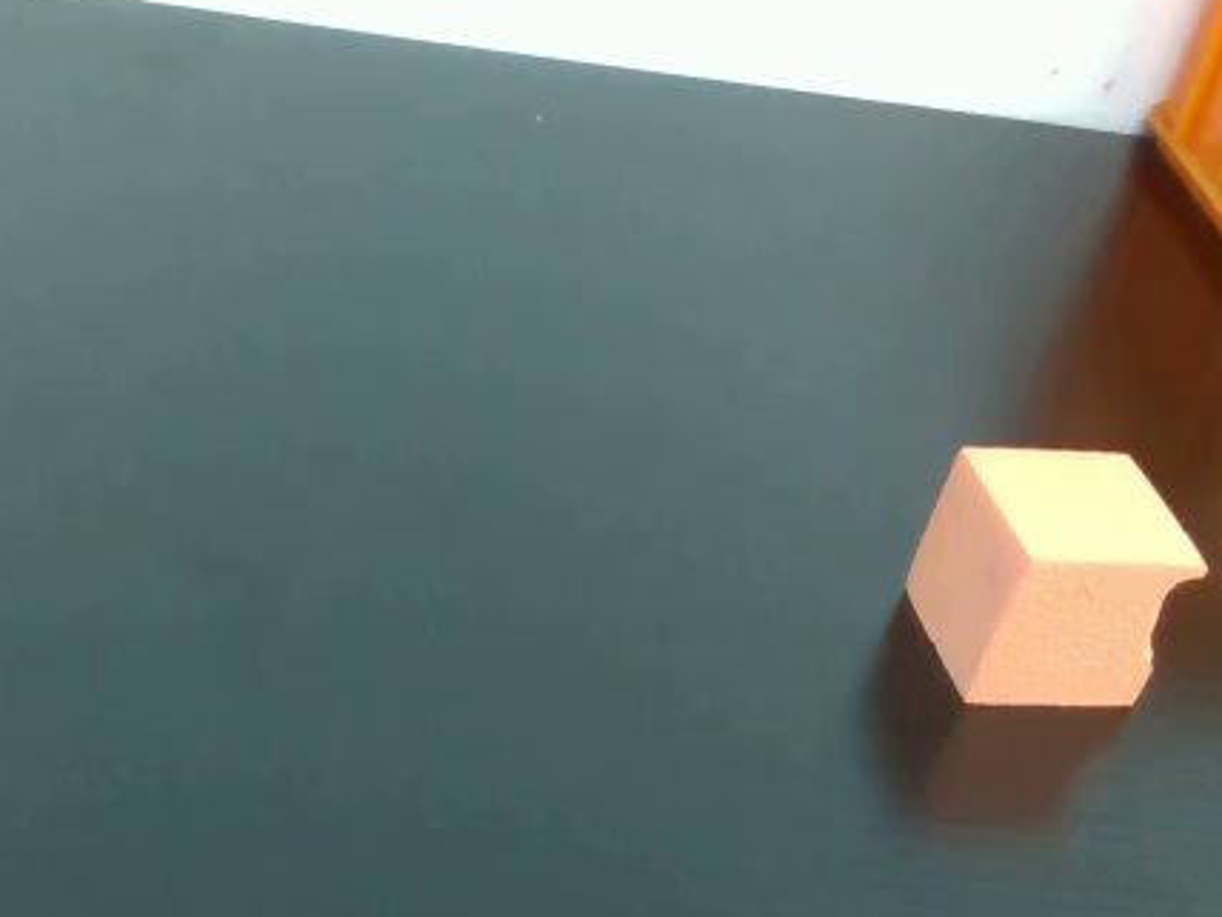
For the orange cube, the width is 5.3 cm.
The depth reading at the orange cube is 32.2 cm.
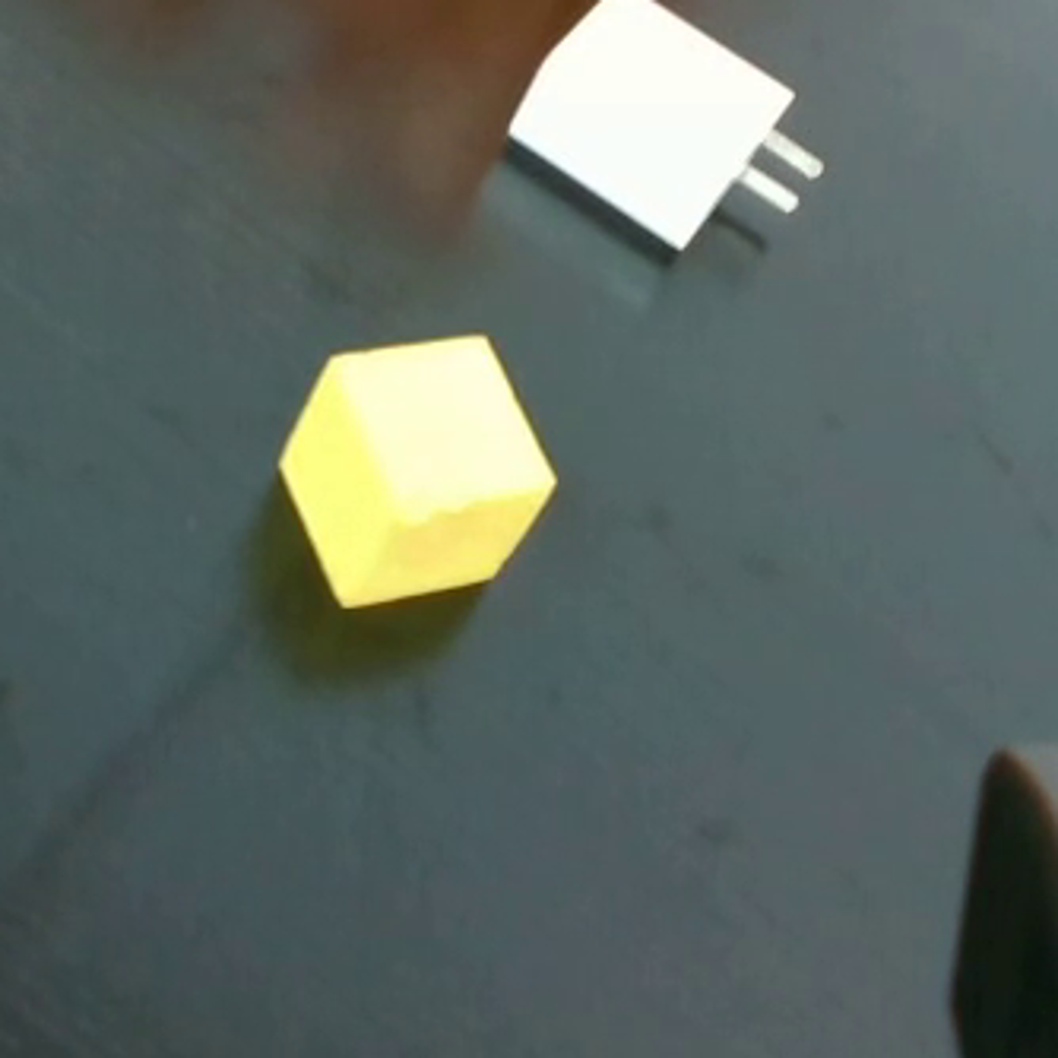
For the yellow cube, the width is 4.9 cm.
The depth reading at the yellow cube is 35.5 cm.
